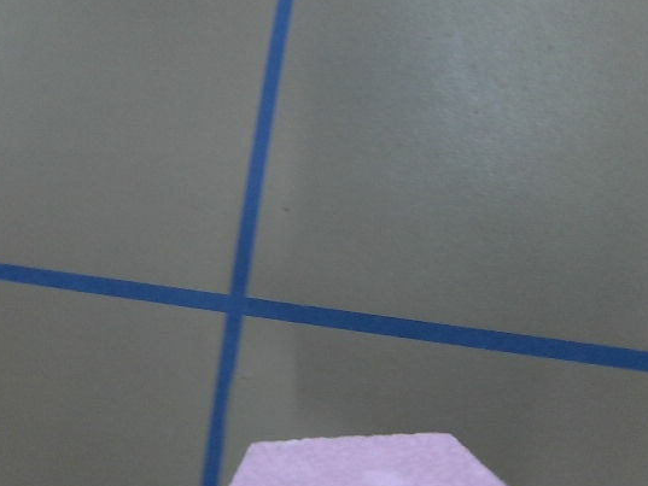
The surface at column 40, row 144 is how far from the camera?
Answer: Approximately 346 millimetres.
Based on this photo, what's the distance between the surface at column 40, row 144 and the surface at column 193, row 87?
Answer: Approximately 104 millimetres.
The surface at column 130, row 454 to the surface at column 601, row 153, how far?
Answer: Approximately 300 millimetres.
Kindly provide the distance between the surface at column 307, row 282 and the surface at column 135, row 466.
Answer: Approximately 137 millimetres.
